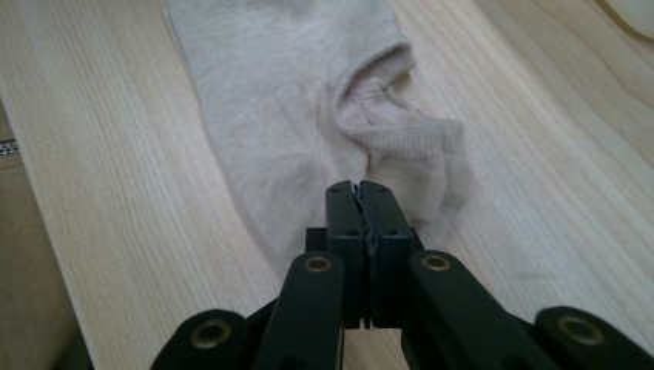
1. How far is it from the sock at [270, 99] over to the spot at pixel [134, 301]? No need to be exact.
Roughly 9 centimetres
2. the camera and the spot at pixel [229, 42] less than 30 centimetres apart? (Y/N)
Y
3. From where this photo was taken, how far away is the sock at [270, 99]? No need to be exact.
Roughly 14 centimetres
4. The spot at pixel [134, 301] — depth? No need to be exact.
Roughly 13 centimetres
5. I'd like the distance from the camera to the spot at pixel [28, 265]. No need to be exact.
Roughly 13 centimetres
